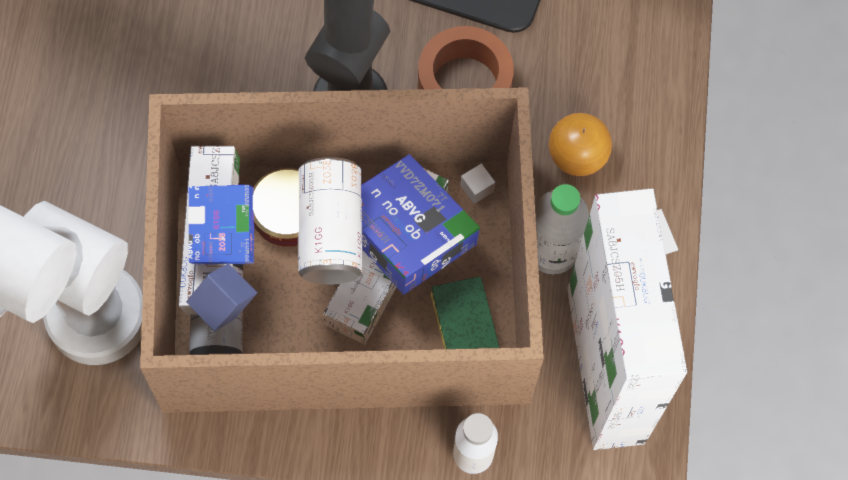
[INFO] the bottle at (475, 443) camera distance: 1.69 m.
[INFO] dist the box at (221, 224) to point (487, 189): 0.32 m.
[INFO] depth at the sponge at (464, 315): 1.82 m.
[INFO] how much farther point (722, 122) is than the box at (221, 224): 1.05 m.
